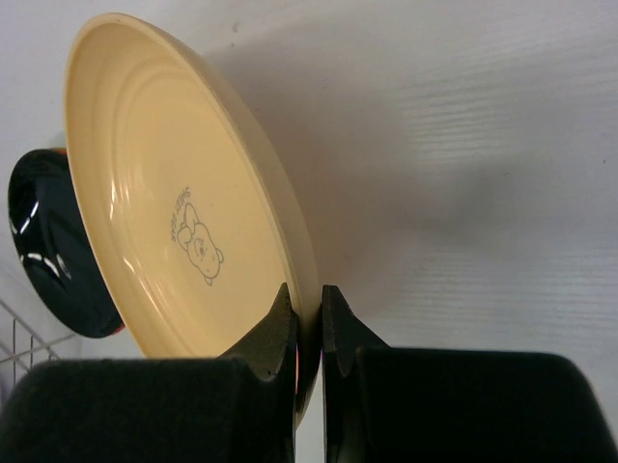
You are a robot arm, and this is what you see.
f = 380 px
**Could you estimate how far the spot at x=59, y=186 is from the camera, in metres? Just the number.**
0.285

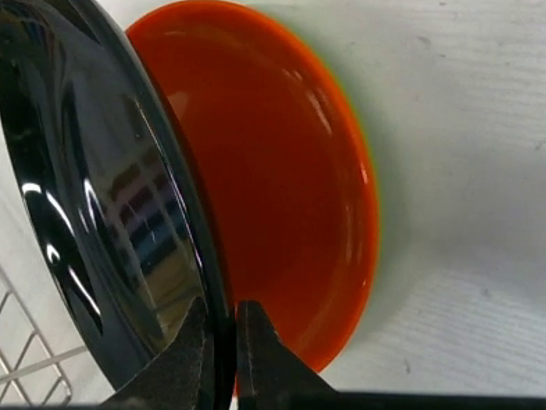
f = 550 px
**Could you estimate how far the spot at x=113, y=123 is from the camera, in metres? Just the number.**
0.174

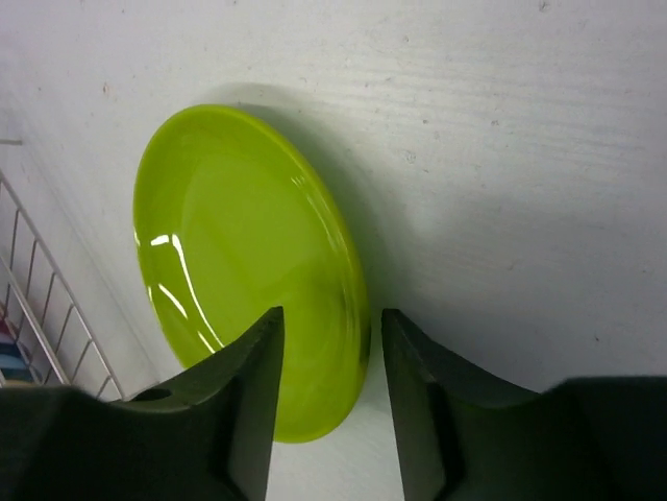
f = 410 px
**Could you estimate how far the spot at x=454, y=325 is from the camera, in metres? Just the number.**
0.135

